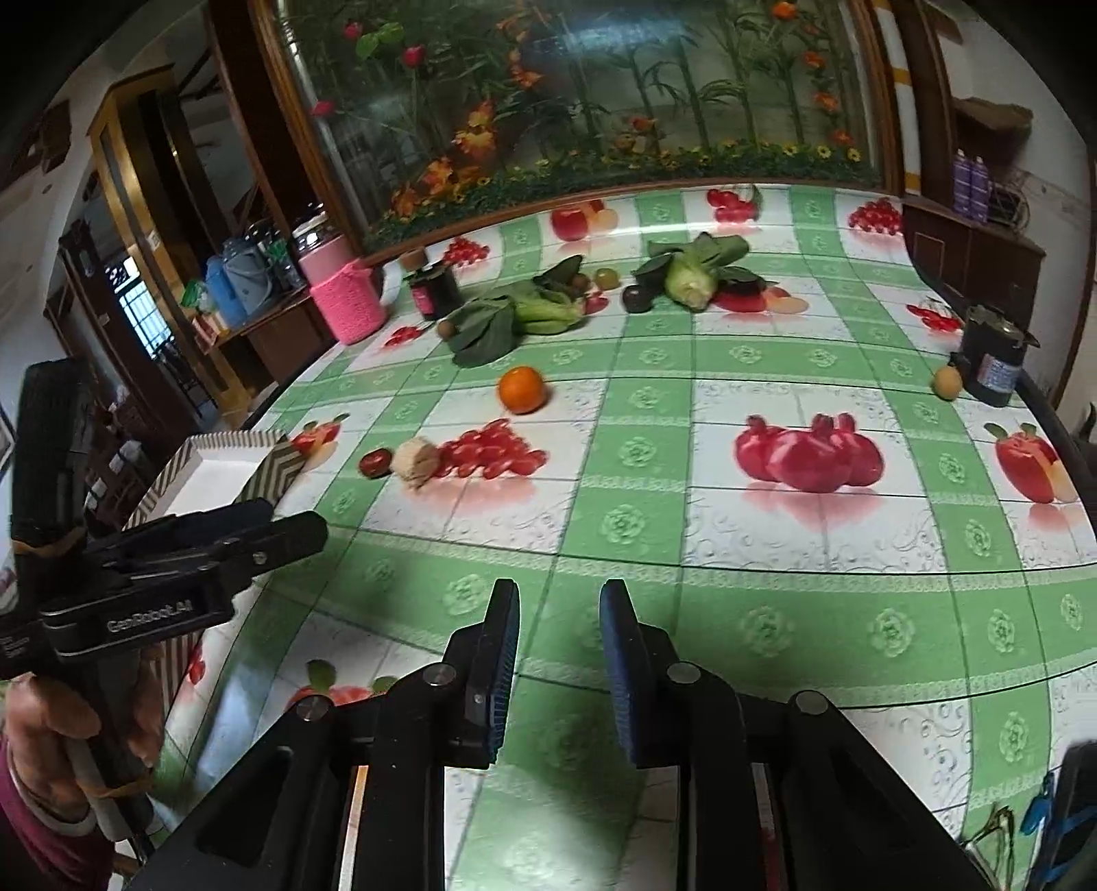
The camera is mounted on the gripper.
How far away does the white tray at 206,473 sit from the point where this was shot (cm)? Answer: Approximately 36.4 cm
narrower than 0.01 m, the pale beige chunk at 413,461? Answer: No
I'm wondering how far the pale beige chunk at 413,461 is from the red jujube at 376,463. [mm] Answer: Approximately 47 mm
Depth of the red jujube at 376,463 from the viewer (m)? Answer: Approximately 0.273 m
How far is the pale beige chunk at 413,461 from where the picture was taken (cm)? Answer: Approximately 24.5 cm
